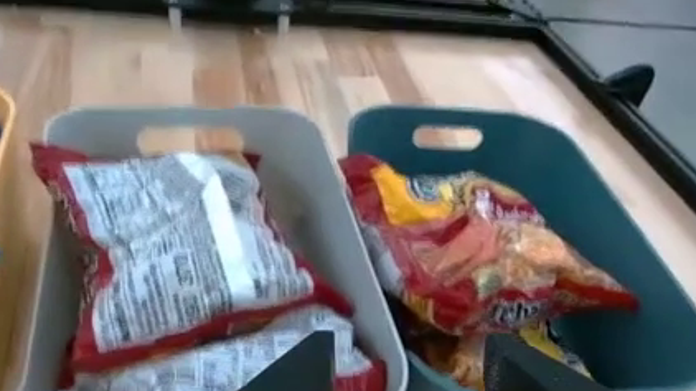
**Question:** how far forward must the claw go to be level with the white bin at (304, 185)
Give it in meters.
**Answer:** 0.230

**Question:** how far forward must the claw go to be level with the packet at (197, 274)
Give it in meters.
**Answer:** 0.109

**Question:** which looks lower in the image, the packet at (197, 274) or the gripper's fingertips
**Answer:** the gripper's fingertips

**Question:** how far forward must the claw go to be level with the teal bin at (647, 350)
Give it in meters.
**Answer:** 0.146

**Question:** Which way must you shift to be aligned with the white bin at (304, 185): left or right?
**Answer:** left

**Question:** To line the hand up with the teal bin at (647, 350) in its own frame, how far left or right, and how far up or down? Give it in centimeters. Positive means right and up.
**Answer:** [13.5, -8.1]

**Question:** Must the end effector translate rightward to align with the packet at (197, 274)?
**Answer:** no

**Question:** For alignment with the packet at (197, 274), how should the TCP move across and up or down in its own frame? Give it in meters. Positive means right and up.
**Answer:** [-0.078, -0.025]

